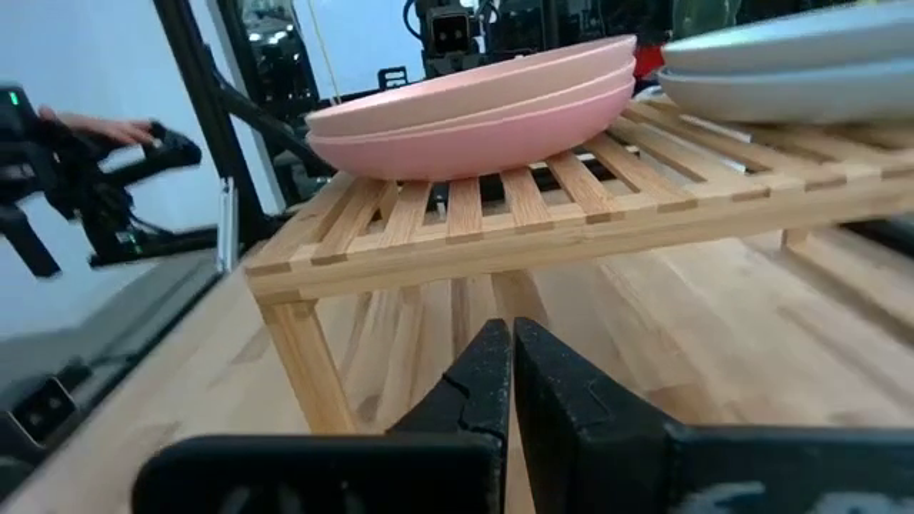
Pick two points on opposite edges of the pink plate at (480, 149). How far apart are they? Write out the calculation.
Physical size ≈ 14.4 cm
Edges: (332, 164), (616, 116)
Size in pixels = √((616 - 332)² + (164 - 116)²) = 288 px
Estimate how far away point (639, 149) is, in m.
0.275
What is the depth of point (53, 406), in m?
0.388
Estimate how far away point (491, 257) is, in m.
0.182
